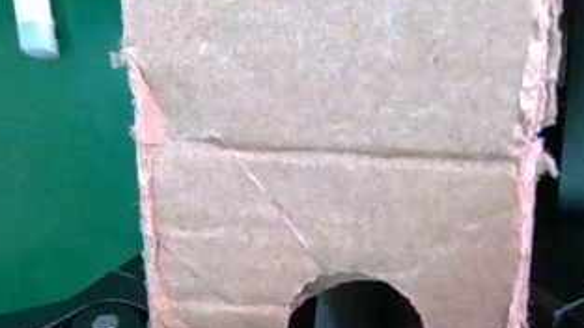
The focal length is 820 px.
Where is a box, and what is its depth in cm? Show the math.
Position in the image: (333, 21)
Edges: (137, 159), (538, 159)
Apparent span = 538 - 137 = 401 px
Physical span ~ 5.4 cm
Depth = focal length * physical span / apparent span = 820 * 5.4 / 401 = 11.0 cm
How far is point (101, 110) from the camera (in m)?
1.308
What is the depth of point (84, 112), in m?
1.326
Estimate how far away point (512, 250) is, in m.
0.108
